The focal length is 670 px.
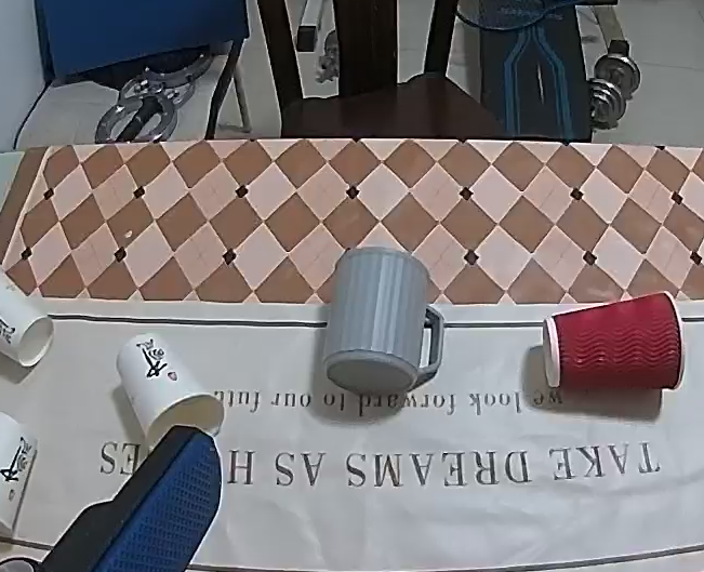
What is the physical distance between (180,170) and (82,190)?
0.402 ft

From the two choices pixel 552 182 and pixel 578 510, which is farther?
pixel 552 182

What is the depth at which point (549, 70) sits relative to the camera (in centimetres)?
172.3

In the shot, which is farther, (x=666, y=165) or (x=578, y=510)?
(x=666, y=165)

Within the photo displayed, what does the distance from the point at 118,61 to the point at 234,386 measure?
0.991 metres

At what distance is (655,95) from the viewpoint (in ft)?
6.116

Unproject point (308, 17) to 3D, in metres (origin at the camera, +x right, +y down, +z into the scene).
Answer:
(-0.168, -0.866, 2.063)

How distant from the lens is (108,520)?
0.303 feet

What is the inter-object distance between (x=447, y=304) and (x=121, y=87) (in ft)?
3.294

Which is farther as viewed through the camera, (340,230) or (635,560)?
(340,230)

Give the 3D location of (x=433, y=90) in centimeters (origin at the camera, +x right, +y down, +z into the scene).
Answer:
(15.8, -39.7, 131.1)

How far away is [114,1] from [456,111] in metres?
0.758

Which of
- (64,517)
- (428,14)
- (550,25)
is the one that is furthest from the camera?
(428,14)

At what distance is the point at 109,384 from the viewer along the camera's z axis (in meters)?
0.600

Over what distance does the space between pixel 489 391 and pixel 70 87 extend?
3.841ft

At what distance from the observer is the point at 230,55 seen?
1368mm

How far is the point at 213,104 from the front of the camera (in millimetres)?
1258

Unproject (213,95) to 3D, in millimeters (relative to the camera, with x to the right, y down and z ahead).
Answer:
(-286, -369, 1274)

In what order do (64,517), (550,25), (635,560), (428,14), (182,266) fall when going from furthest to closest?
(428,14), (550,25), (182,266), (64,517), (635,560)

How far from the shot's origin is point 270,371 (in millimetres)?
601

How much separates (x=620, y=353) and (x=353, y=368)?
0.220 meters

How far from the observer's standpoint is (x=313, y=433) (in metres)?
0.566

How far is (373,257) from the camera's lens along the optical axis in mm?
561
